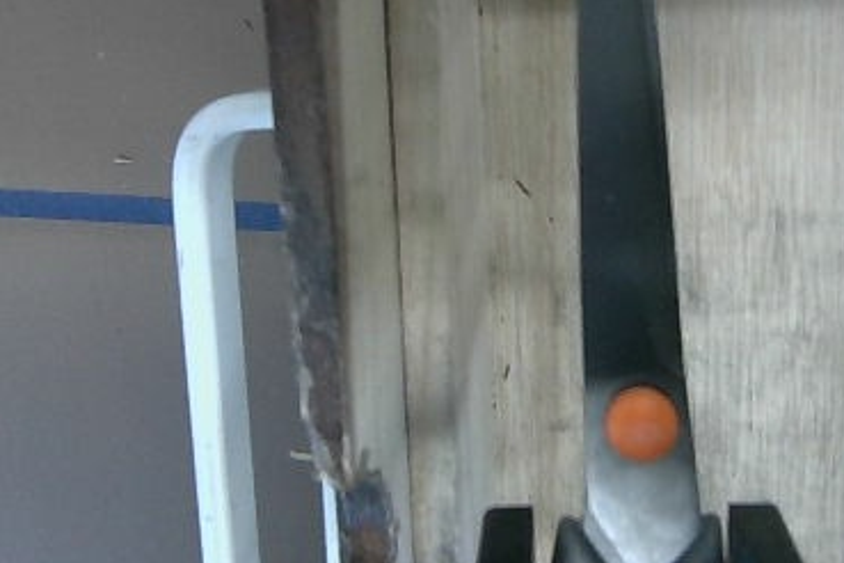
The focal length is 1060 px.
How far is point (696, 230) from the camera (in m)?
0.234
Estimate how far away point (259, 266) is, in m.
0.370
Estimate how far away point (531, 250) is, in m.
0.242
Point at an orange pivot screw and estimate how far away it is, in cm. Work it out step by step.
Position in the image: (641, 422)
Endpoints: (641, 385), (641, 461)
Apparent size = 461 - 385 = 76 px
True size ≈ 1.0 cm
Distance = focal length × true size / apparent size = 1060 × 1.0 / 76 = 13.9 cm
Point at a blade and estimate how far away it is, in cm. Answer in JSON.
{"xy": [641, 500], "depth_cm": 14.8}
